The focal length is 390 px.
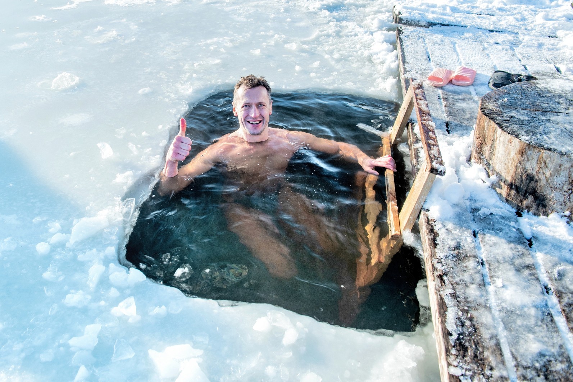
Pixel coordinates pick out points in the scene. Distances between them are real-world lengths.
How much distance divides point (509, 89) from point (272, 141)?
1.92 meters

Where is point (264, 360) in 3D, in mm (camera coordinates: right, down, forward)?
(-114, 879, 2016)

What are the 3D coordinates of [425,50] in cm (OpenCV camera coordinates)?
(168, -169, 469)

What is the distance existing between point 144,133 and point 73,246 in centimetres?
148

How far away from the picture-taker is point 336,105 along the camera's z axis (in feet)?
14.7

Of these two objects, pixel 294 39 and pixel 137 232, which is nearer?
pixel 137 232

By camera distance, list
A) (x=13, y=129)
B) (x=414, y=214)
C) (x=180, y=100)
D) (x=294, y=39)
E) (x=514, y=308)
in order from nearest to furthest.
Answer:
1. (x=514, y=308)
2. (x=414, y=214)
3. (x=13, y=129)
4. (x=180, y=100)
5. (x=294, y=39)

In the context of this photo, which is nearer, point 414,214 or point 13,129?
point 414,214

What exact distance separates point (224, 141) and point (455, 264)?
7.35 feet

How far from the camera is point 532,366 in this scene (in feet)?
5.29

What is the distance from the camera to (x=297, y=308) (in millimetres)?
2352

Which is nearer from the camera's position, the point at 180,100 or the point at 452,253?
the point at 452,253

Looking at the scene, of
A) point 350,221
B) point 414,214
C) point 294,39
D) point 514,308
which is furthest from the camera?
point 294,39

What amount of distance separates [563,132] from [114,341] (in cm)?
276

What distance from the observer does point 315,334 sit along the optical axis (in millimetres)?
2172

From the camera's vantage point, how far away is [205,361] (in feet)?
6.53

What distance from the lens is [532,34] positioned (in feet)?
16.9

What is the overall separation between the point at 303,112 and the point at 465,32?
2653 millimetres

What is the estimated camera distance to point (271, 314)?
2.25 meters

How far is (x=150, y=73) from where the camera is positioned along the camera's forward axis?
4.79 m

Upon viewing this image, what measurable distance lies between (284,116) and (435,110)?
1.67 metres

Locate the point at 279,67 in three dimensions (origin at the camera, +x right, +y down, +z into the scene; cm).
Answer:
(-9, -161, 509)

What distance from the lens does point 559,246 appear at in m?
2.15
